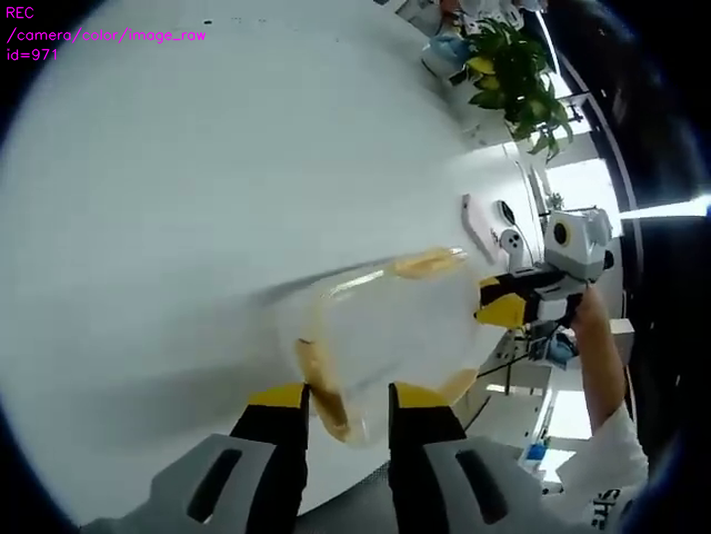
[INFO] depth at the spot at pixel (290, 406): 0.083m
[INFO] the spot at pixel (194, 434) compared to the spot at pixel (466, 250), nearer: The spot at pixel (194, 434)
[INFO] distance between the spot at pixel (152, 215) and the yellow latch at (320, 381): 0.150m
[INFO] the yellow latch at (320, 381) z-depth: 0.103m
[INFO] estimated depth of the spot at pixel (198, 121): 0.129m
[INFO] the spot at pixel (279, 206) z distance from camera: 0.171m
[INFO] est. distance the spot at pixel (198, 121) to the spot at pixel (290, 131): 0.086m
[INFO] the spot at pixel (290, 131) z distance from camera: 0.180m
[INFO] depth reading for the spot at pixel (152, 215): 0.112m
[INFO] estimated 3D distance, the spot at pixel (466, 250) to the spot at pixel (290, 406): 0.353m
